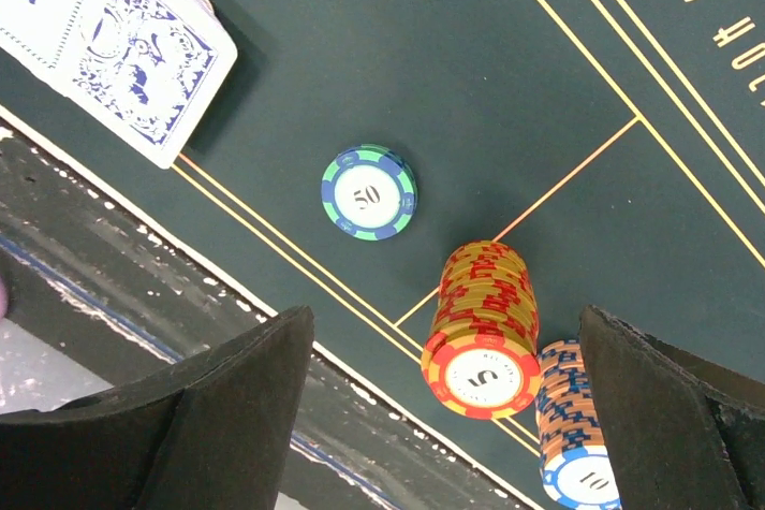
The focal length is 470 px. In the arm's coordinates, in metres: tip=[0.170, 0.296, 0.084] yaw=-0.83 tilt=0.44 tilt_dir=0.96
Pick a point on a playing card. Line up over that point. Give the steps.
Playing card: pixel (150, 54)
Spot straight below the gripper: (448, 312)
Gap right in the image ≈ -0.115 m
Gap up in the image ≈ 0.086 m
Image right, in the arm's axes = (cos(yaw), sin(yaw)) = (cos(-0.83), sin(-0.83)) = (0.675, -0.738)
Image up, in the arm's axes = (-sin(yaw), cos(yaw)) = (0.738, 0.675)
Move = gap right × image right + gap up × image up = -0.115 × (0.675, -0.738) + 0.086 × (0.738, 0.675) = (-0.014, 0.143) m
New position = tip + move = (0.170, 0.296) + (-0.014, 0.143) = (0.156, 0.439) m
Length of the move = √((-0.014)² + 0.143²) = 0.144 m
Already lined up (within 0.02 m)? 0.144 ≥ 0.02, so no
